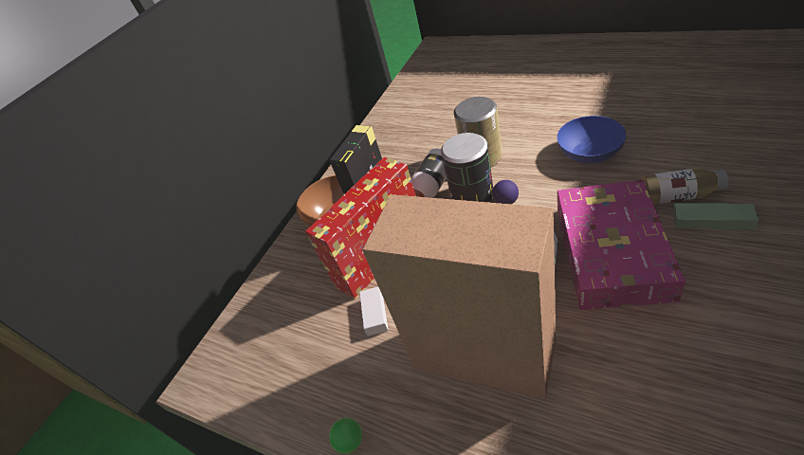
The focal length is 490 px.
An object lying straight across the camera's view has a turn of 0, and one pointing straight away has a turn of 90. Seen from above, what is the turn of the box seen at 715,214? 14°
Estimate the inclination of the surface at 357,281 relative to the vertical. 0°
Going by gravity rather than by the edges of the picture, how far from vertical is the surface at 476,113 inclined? 89°
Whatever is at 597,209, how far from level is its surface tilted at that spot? 0°
